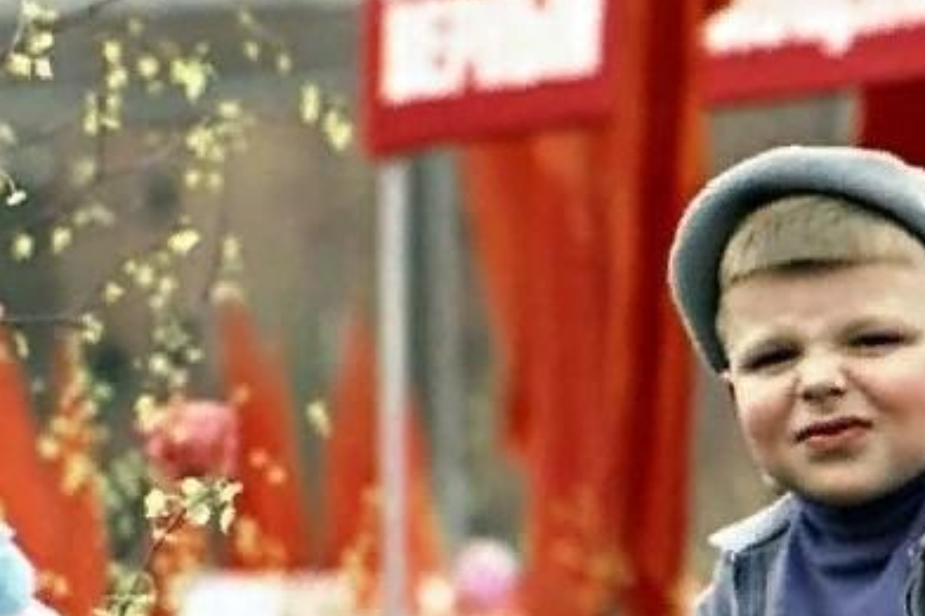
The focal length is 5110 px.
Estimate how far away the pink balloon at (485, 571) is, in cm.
1889.1
